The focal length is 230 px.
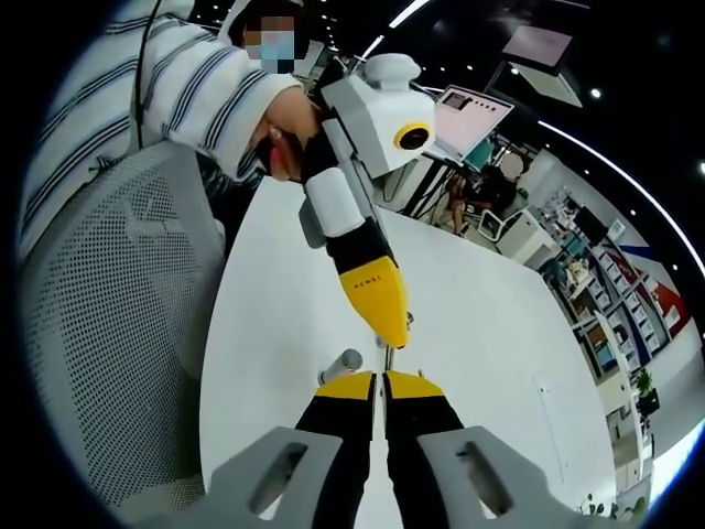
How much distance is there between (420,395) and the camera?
83 millimetres

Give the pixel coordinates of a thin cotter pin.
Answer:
(388, 358)

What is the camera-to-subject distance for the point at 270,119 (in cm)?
12.6

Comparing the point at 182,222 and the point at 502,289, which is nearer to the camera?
the point at 182,222

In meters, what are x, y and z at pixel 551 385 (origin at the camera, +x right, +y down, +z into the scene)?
(0.445, 0.279, 0.381)

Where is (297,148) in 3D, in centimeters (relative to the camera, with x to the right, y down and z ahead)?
(-4.7, -8.1, 13.7)

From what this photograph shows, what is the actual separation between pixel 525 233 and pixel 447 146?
302.0cm

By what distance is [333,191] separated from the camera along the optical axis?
0.102m

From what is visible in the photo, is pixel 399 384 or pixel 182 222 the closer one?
pixel 399 384

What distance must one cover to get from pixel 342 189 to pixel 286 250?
240 millimetres

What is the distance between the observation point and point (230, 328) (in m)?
0.209

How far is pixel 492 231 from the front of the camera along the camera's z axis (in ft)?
7.028

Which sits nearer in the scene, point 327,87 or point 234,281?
point 327,87

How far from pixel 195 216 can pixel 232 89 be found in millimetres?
158

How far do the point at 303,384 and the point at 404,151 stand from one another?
22.6 centimetres

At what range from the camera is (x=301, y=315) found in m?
0.262

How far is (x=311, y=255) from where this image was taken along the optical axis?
336 mm

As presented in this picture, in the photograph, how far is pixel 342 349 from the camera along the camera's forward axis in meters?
0.255
